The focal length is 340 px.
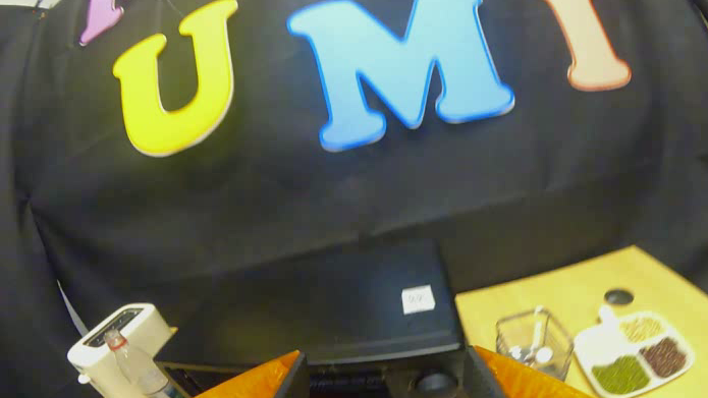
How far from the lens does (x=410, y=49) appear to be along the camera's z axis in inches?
18.82

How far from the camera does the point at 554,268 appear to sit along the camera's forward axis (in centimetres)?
53.6

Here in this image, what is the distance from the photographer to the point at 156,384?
0.317m

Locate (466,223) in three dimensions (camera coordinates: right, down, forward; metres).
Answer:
(0.191, 0.046, 0.532)

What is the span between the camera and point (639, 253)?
1.569 ft

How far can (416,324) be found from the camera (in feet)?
0.853

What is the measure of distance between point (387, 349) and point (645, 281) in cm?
52.5

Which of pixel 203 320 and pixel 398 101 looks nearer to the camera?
pixel 203 320

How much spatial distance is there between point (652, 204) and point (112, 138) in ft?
3.788

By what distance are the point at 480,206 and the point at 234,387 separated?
50.2 centimetres

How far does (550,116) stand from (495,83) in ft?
0.386

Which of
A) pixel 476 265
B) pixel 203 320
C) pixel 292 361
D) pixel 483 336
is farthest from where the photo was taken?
pixel 476 265

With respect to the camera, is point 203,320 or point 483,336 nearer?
point 203,320

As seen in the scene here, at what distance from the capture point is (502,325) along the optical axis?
1.304 feet

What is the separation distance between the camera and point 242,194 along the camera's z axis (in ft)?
1.822

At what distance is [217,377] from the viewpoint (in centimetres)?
26.2

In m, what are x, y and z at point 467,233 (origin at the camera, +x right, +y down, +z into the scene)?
(0.195, 0.067, 0.535)
